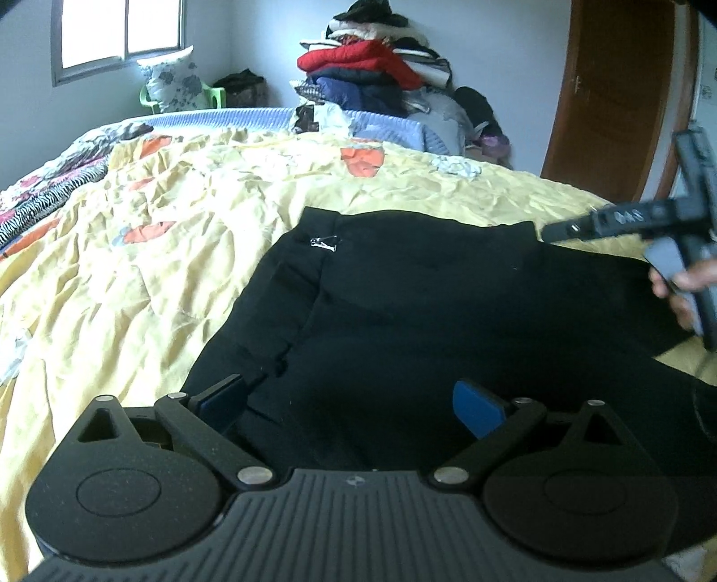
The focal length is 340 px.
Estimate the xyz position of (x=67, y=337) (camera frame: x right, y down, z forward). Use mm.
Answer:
(-260, 34, 220)

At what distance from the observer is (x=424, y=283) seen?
28.4 centimetres

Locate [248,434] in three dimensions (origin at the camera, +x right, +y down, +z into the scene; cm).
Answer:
(-6.0, 7.7, 17.4)

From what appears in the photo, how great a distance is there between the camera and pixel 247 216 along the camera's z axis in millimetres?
385

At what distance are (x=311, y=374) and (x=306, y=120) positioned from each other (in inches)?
33.43

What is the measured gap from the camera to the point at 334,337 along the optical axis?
0.24 m

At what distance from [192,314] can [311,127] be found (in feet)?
2.52

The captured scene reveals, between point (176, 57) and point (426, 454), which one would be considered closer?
point (426, 454)

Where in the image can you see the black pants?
(448, 305)

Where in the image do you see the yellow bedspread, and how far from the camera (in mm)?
(157, 233), 359 mm

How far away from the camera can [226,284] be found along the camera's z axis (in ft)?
0.98

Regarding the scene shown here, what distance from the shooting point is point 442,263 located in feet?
1.00

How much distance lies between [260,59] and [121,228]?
265.2cm

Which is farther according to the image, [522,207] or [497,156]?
[497,156]

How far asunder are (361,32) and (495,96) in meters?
1.04

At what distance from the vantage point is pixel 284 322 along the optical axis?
0.25 metres

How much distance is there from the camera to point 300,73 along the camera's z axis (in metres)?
2.12

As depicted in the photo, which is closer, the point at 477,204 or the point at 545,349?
the point at 545,349

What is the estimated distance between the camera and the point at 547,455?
2.36 inches
